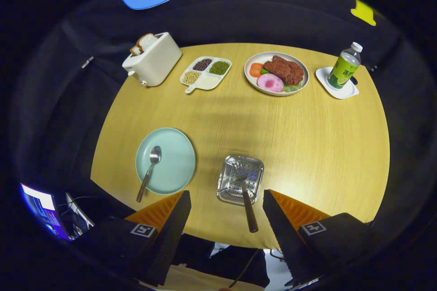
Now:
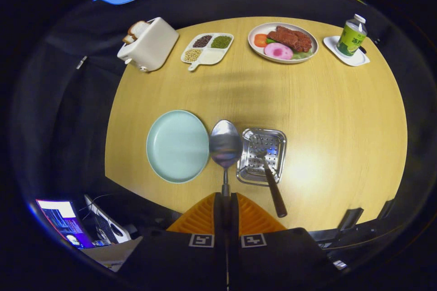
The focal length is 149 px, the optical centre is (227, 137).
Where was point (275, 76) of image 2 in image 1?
[263, 108]
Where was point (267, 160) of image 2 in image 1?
[247, 184]
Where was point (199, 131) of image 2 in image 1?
[187, 150]
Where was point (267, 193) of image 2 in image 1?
[243, 212]
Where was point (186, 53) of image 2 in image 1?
[185, 75]
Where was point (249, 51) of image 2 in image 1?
[243, 80]
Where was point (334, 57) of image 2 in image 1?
[323, 90]
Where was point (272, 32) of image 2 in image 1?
[268, 62]
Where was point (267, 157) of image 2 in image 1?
[246, 181]
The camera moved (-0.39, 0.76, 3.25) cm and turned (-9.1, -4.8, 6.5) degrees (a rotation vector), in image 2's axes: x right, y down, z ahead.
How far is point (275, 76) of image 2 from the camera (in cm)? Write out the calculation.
In image 1: (263, 108)
Lens distortion: too large to triangulate
Depth by eye ≈ 33.1 cm
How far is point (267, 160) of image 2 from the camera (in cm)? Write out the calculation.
In image 1: (247, 184)
Lens distortion: too large to triangulate
Depth by eye ≈ 29.5 cm
